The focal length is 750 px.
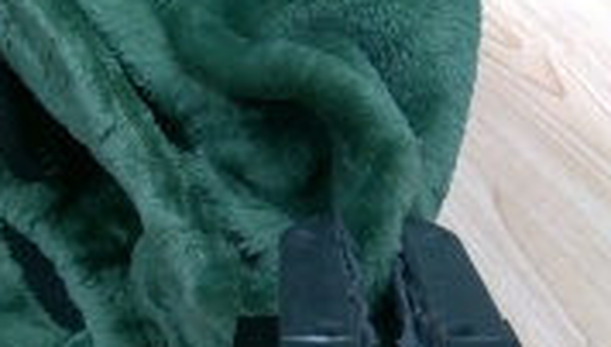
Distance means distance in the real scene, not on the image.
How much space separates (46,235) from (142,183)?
3.38 inches

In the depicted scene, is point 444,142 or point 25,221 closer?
point 444,142

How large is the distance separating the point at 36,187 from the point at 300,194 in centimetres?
10.6

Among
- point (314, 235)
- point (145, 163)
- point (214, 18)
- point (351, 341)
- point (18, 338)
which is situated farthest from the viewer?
point (18, 338)

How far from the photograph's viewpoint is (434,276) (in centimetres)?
8.6

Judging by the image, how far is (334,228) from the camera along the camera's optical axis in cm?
9.9

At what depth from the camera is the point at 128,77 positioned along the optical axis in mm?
143

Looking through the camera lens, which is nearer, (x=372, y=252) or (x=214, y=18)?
(x=372, y=252)

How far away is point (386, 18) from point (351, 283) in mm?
41

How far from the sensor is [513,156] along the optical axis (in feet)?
0.832

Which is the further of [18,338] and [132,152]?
[18,338]

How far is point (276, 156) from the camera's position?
4.71 inches

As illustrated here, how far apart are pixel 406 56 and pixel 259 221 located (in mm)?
33

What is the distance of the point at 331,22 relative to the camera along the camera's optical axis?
0.112 meters

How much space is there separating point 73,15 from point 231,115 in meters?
0.042

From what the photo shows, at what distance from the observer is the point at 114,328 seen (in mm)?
179

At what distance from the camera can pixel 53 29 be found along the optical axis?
141 millimetres

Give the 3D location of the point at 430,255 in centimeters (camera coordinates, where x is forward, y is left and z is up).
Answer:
(9.2, -1.5, -1.0)

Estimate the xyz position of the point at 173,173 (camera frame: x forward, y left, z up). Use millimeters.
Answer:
(120, 21, 0)

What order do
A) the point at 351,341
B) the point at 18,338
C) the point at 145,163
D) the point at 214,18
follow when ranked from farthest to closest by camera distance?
the point at 18,338 > the point at 214,18 > the point at 145,163 > the point at 351,341

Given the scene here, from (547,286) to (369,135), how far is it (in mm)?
152

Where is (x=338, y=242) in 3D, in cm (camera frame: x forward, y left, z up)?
(9.6, -0.4, -0.9)

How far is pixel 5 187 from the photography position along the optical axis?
20.0 cm
